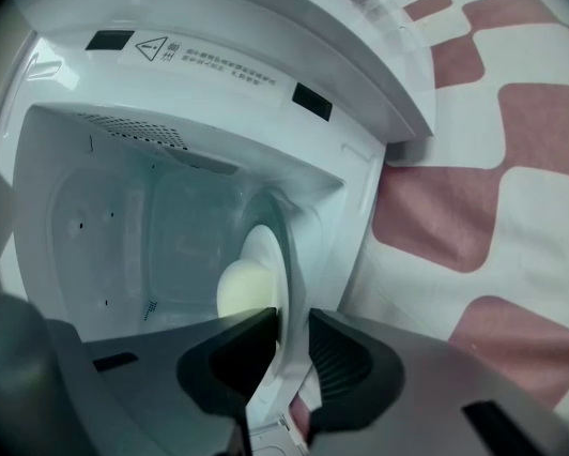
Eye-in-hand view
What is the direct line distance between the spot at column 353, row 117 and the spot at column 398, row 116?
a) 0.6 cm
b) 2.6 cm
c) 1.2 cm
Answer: b) 2.6 cm
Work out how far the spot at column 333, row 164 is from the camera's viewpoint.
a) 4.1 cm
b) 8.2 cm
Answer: b) 8.2 cm
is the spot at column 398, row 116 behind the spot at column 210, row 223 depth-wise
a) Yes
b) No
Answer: b) No
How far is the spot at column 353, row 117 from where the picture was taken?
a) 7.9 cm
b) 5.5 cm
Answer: a) 7.9 cm
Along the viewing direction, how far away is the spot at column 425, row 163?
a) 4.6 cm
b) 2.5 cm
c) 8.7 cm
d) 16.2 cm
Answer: c) 8.7 cm
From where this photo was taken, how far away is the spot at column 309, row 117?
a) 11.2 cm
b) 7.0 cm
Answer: b) 7.0 cm
